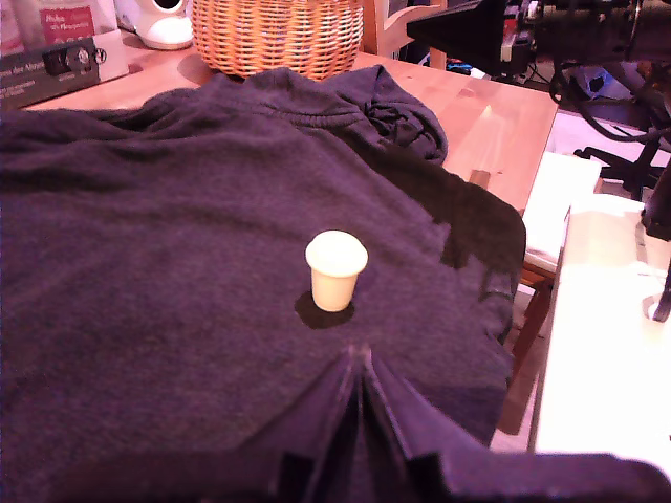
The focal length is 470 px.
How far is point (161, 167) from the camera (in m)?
0.388
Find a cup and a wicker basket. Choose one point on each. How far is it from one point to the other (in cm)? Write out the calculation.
Cup: at (337, 256), depth ≈ 27.9 cm
Wicker basket: at (243, 37), depth ≈ 56.4 cm
Gap in the image plane ≈ 28.3 cm
Depth gap = 56.4 - 27.9 = 28.5 cm
Distance = sqrt(gap in the image plane^2 + depth gap^2) = sqrt(28.3^2 + 28.5^2) = 40.2 cm
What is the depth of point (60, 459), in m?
0.207
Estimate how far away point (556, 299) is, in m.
0.321
